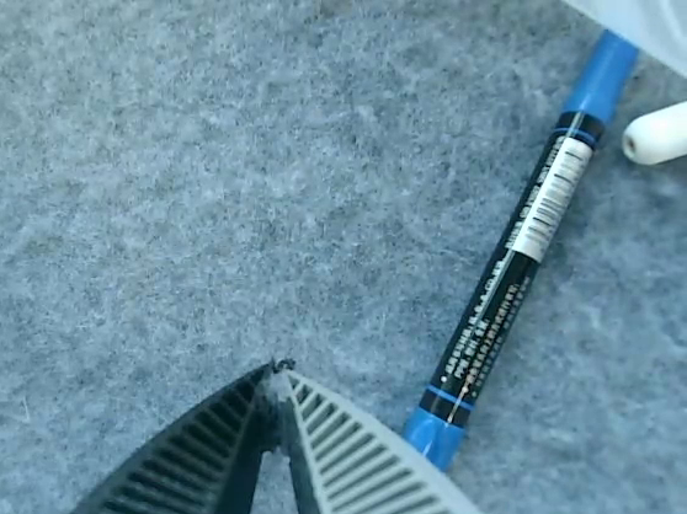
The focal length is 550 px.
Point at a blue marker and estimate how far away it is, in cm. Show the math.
Position in the image: (515, 264)
Edge pixels: (501, 238), (541, 258)
Span in the image = sqrt((541 - 501)^2 + (258 - 238)^2) = 45 px
Physical span ≈ 1.0 cm
Depth = focal length * physical span / span in the image = 550 * 1.0 / 45 = 12.2 cm
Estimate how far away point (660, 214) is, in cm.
13.3
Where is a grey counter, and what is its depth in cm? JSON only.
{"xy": [85, 148], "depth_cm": 15.9}
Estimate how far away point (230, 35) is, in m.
0.157
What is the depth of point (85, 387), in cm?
14.9
